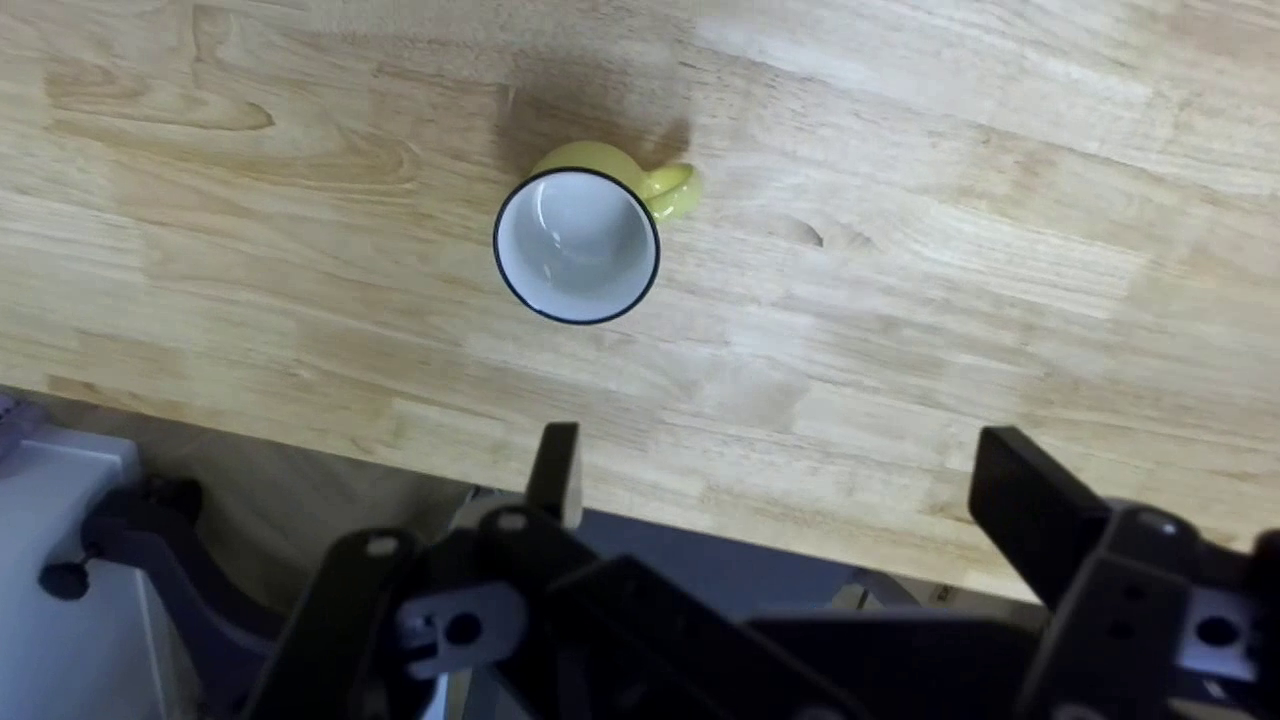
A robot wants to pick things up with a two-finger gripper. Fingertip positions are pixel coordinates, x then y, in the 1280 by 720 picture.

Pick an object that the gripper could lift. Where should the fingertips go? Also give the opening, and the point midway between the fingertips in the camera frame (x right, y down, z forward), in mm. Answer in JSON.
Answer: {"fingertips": [[592, 201], [604, 117]], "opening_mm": 49, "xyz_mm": [-26, -117, 423]}

